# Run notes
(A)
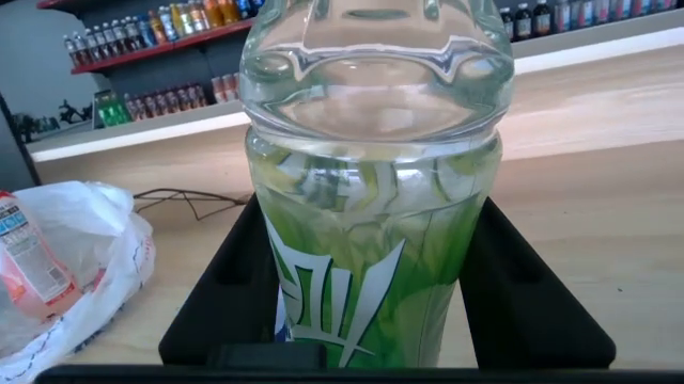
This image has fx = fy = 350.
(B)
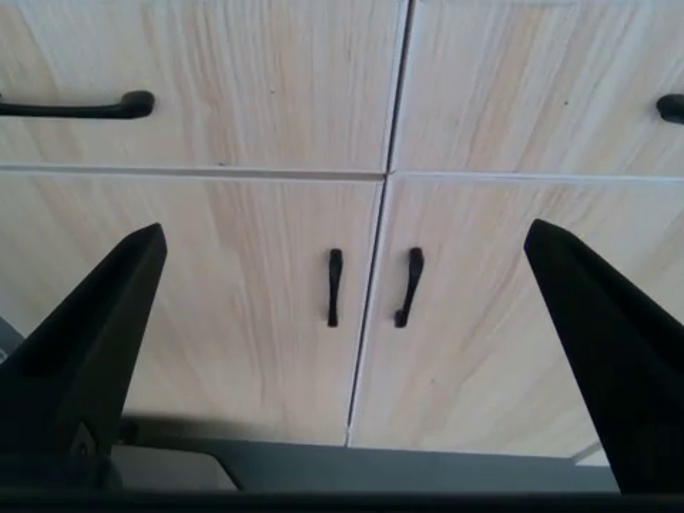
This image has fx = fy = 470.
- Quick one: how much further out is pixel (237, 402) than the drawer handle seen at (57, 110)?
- 22.1 inches
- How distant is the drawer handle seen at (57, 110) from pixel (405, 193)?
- 10.7 inches
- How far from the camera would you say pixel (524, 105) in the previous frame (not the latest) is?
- 19.9 inches
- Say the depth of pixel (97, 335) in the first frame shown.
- 16.0 inches
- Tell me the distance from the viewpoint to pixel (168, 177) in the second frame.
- 15.0 inches
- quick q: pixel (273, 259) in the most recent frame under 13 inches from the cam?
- No
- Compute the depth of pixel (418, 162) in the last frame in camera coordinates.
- 15.0 inches
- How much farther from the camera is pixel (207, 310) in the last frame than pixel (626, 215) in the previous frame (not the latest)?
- 7.8 inches
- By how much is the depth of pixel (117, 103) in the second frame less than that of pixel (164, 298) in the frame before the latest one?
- 5.2 inches
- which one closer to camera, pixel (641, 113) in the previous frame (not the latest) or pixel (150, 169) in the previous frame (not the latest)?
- Pixel (641, 113) in the previous frame (not the latest)
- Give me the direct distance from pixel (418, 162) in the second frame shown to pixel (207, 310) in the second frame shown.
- 13.3 inches
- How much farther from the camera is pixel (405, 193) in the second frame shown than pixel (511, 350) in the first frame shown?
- 13.4 inches
